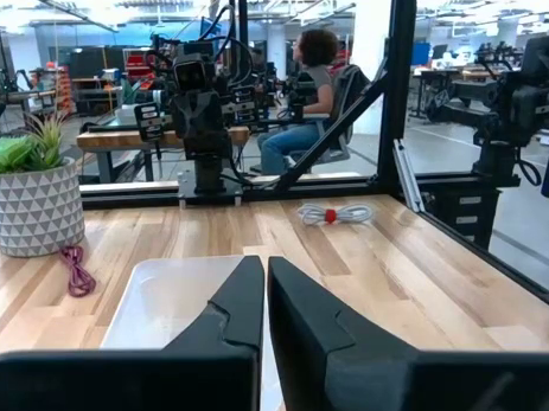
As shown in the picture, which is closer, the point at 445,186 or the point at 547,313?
the point at 547,313

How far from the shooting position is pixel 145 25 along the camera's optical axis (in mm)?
4615

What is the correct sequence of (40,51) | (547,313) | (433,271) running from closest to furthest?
(547,313) < (433,271) < (40,51)

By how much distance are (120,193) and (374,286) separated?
534 mm

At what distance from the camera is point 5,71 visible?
426.8cm

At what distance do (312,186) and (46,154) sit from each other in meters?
0.48

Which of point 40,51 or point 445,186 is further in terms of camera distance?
point 40,51

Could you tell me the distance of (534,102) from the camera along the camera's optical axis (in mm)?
693

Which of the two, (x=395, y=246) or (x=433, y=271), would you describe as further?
(x=395, y=246)

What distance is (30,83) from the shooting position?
14.219 ft

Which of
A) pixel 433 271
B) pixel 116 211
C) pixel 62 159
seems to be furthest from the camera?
pixel 116 211

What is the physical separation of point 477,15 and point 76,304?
5347mm

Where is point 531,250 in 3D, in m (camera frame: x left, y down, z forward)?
(-1.509, 0.267, 2.392)

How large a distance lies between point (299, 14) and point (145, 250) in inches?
174.77

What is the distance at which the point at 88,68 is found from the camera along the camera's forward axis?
14.755 ft

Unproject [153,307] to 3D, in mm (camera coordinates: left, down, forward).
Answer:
(129, 109, 397)

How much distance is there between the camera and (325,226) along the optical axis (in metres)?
0.65

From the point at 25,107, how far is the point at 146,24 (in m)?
1.79

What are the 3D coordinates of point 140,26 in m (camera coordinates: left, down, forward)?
(1.658, -2.214, 4.609)

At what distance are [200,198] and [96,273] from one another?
27.6 cm

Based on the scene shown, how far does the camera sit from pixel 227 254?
0.55 m

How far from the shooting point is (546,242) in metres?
2.50

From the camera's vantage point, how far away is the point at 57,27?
4.38m
